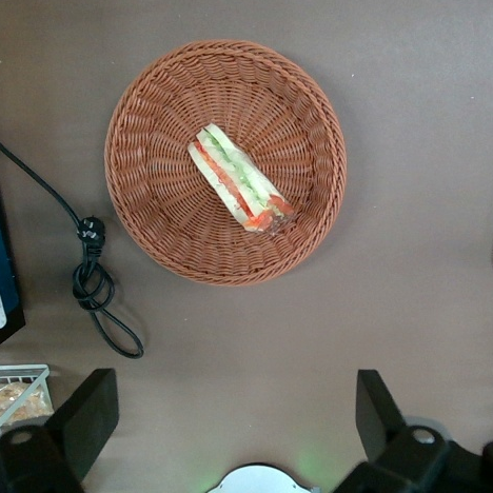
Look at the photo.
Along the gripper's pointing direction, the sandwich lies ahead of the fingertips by 31 cm.
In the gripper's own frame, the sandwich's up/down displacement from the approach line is 7 cm up.
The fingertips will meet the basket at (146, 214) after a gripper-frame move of 15 cm left, 3 cm up and 38 cm forward.
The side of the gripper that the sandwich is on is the left.
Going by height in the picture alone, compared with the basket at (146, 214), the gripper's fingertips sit lower.
